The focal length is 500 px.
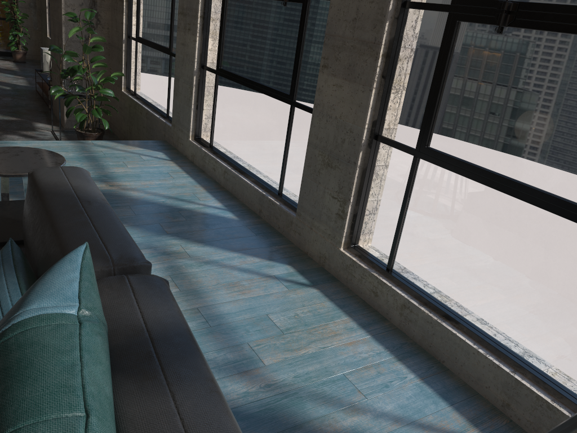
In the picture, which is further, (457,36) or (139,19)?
(139,19)

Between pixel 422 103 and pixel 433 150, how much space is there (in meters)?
0.23

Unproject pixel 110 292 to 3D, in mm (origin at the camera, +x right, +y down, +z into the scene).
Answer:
(-401, 170, 1123)

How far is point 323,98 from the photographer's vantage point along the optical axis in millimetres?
2757

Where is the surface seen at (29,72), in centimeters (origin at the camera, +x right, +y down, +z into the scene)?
(-516, -286, 993)

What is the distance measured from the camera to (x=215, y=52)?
402cm

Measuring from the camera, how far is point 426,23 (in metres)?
2.21

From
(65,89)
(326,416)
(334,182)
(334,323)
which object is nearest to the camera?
(326,416)

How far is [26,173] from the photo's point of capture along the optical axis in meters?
2.28

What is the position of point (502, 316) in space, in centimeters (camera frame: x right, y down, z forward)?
(86, 40, 201)

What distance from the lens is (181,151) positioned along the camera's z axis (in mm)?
4634

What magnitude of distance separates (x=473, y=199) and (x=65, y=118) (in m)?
5.86

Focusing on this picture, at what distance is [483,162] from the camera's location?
79.6 inches

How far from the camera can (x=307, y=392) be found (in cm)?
191

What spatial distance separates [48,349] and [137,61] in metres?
5.57

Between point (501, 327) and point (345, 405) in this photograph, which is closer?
point (345, 405)

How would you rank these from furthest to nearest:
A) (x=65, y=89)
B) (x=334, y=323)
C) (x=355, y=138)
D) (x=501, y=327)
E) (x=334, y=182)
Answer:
1. (x=65, y=89)
2. (x=334, y=182)
3. (x=355, y=138)
4. (x=334, y=323)
5. (x=501, y=327)

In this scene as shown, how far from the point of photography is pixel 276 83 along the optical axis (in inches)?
129

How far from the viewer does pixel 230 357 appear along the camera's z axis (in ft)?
6.68

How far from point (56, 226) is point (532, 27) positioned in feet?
5.67

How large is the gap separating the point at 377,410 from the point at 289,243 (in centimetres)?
141

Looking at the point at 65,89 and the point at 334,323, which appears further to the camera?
the point at 65,89

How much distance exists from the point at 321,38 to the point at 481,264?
61.6 inches
